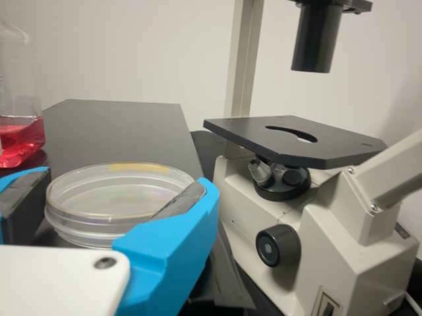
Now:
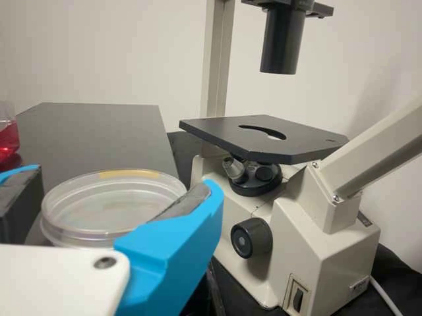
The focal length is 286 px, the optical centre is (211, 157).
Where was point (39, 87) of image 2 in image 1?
[64, 85]
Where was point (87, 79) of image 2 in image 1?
[110, 77]
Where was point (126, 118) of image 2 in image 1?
[149, 117]
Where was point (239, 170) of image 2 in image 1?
[266, 173]
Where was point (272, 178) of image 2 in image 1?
[301, 182]
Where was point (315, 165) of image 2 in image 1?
[351, 171]
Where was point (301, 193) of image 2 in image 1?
[334, 200]
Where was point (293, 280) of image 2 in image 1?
[323, 293]
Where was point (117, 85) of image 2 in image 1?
[139, 84]
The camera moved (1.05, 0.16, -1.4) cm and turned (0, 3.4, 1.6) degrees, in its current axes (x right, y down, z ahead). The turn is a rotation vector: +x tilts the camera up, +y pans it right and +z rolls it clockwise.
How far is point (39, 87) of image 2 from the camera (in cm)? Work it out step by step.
In image 1: (64, 85)
Lens distortion: small
With the camera's turn undone = (64, 85) rotated by (0, -3.4, -1.6) degrees = (40, 87)
Disparity in x = 40 − 39 = 1 px, too small to triangulate
Estimated depth ≈ 101.0 cm
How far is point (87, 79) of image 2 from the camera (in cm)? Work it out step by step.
In image 1: (110, 77)
Lens distortion: small
With the camera's turn undone = (110, 77) rotated by (0, -3.4, -1.6) degrees = (88, 78)
Disparity in x = 88 − 87 = 1 px, too small to triangulate
Estimated depth ≈ 102.2 cm
